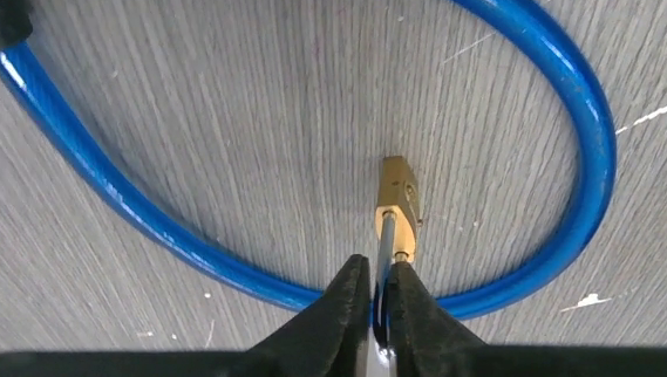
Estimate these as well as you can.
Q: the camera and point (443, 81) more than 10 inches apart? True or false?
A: false
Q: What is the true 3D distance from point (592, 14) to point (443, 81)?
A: approximately 1.8 inches
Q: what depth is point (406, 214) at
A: approximately 6.4 inches
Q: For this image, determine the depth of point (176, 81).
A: approximately 6.9 inches
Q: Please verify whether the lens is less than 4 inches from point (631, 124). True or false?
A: false
